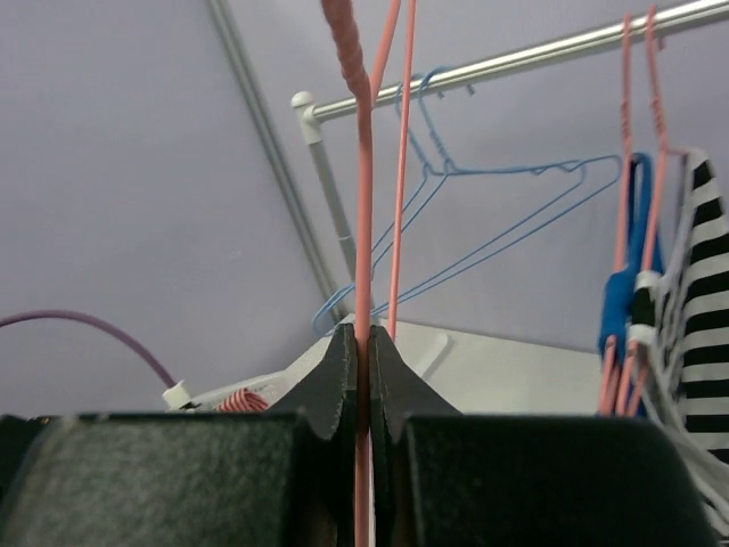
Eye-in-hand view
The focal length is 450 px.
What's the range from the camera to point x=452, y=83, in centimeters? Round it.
43 cm.
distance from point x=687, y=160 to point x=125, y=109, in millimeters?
830 mm.
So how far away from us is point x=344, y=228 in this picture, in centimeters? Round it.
64 cm.
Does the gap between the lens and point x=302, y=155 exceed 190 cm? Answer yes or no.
No.
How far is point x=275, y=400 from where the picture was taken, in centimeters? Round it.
81 cm.
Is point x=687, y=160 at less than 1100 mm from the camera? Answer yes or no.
Yes.
